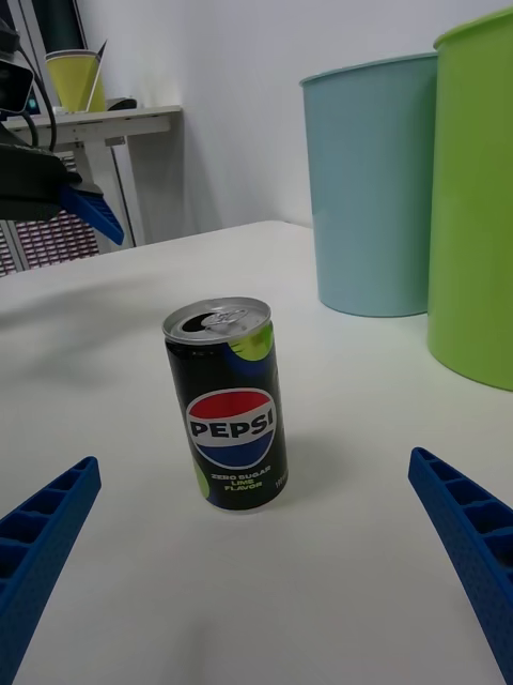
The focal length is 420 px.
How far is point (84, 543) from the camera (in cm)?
21.4
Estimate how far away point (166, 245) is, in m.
0.866
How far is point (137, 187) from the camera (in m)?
2.511
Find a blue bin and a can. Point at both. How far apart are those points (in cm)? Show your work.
Blue bin: at (369, 146), depth ≈ 35.2 cm
Can: at (224, 371), depth ≈ 18.3 cm
Offset across the image ≈ 21.1 cm
Depth offset = 35.2 - 18.3 = 16.9 cm
Total distance = √(offset across the image² + depth offset²) = √(21.1² + 16.9²) = 27.0 cm
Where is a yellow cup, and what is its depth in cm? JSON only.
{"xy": [74, 77], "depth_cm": 156.0}
